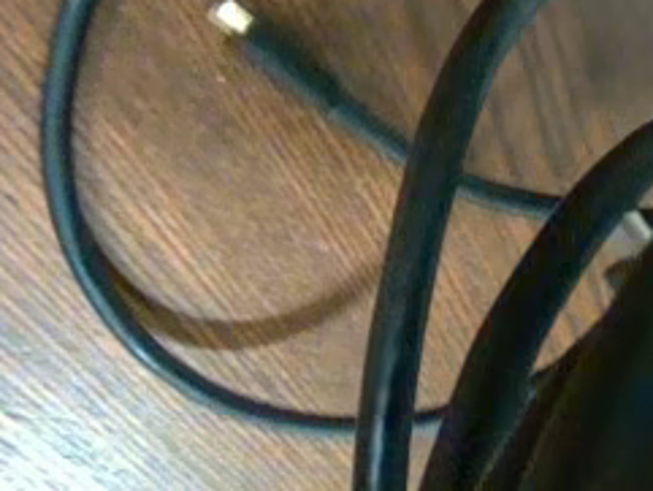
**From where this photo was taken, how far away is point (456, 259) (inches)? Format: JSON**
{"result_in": 8.7}

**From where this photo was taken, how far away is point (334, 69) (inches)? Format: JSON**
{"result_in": 7.3}

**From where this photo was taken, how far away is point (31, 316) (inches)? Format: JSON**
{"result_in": 7.1}

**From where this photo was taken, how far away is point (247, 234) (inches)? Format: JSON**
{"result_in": 7.6}

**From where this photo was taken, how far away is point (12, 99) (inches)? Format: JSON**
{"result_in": 6.3}

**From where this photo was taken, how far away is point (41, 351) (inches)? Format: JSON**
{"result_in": 7.3}

